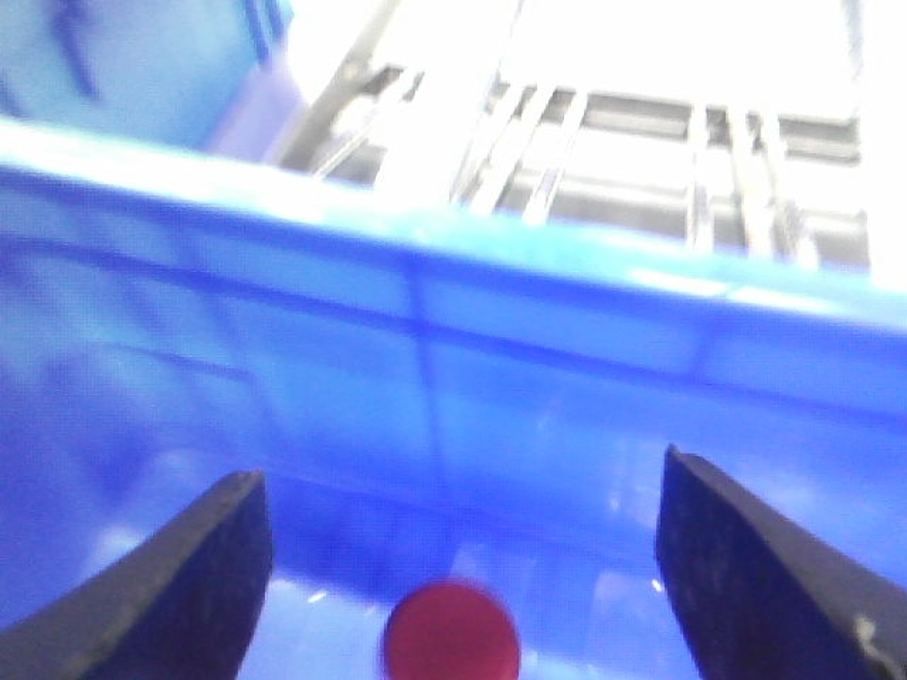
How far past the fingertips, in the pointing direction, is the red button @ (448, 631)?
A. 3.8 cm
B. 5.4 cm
B
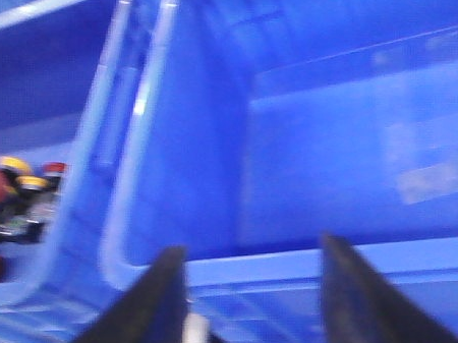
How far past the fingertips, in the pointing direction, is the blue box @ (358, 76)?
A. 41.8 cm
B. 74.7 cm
A
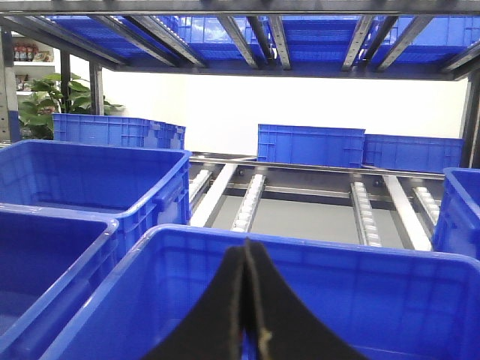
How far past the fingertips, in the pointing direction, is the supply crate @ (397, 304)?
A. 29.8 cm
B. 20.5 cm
A
